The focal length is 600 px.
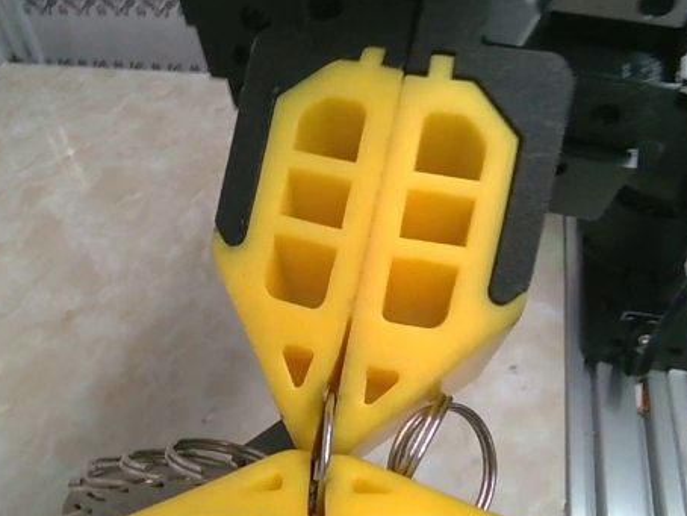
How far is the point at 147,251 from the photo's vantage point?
491mm

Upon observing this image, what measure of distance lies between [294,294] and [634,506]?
0.980 ft

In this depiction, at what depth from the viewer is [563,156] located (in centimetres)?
13.8

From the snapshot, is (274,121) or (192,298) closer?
(274,121)

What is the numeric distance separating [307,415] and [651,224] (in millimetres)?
365

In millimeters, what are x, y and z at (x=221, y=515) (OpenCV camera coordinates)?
(-15, 31, 71)

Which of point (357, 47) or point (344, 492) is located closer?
point (344, 492)

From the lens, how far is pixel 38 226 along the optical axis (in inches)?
20.60

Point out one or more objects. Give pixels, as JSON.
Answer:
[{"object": "keyring", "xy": [141, 474]}]

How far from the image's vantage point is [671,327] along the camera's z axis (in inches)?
15.45

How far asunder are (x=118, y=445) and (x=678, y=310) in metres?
0.367

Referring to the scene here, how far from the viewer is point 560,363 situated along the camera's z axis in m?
0.393

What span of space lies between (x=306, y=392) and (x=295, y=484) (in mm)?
18

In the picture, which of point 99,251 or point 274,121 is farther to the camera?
point 99,251

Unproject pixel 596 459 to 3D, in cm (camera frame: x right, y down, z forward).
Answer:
(14.6, 11.7, 34.9)

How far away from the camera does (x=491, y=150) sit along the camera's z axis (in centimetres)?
9.5

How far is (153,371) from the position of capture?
0.403m

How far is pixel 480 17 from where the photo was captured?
0.098m
